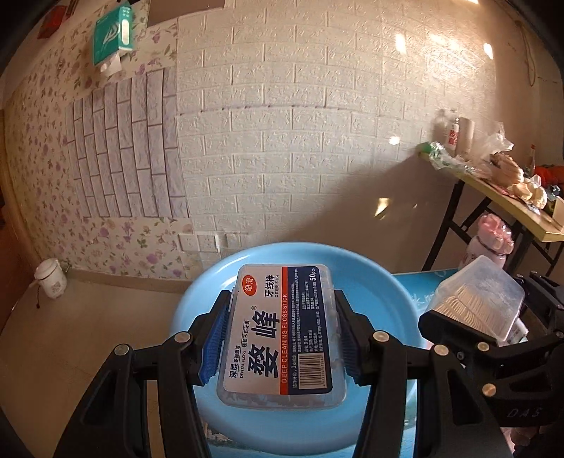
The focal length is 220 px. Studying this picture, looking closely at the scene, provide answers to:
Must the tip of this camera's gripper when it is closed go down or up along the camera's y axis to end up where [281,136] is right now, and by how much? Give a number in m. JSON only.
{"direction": "up", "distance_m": 0.372}

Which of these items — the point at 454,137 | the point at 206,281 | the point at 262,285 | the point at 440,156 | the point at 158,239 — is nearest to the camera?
the point at 262,285

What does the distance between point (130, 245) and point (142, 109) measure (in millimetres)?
632

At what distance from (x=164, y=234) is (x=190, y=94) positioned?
585mm

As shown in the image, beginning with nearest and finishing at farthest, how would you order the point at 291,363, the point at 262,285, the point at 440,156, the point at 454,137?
the point at 291,363
the point at 262,285
the point at 440,156
the point at 454,137

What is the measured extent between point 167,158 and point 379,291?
77.4 cm

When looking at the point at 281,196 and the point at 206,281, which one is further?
the point at 281,196

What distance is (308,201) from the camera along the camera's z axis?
78.5 cm

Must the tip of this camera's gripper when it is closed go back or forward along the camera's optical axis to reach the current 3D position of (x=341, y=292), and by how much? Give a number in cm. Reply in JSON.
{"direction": "back", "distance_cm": 2.5}

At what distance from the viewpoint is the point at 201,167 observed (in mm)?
702

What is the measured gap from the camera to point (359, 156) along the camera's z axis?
27.22 inches

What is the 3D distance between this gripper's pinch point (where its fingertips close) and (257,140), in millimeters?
644

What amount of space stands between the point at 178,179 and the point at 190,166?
0.070 m

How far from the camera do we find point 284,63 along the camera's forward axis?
51.5 centimetres

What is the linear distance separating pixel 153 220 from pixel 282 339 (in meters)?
0.913

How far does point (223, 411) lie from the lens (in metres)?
0.118

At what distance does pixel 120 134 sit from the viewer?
59.4 centimetres

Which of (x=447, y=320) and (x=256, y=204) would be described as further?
(x=256, y=204)

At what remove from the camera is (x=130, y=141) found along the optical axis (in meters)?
0.615

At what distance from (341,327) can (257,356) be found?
3.9cm

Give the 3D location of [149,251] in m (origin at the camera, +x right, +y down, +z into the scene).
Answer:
(-0.626, 0.058, 0.897)

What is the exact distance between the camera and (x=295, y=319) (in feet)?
0.303

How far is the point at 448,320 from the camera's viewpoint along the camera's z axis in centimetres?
8.4

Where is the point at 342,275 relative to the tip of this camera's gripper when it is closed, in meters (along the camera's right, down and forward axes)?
(0.083, 0.014, 0.153)

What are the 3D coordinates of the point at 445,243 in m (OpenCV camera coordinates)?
(0.864, 0.024, 0.904)

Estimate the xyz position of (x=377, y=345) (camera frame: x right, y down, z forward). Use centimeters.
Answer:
(3.6, 4.0, 6.8)

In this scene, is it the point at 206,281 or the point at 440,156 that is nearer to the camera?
the point at 206,281
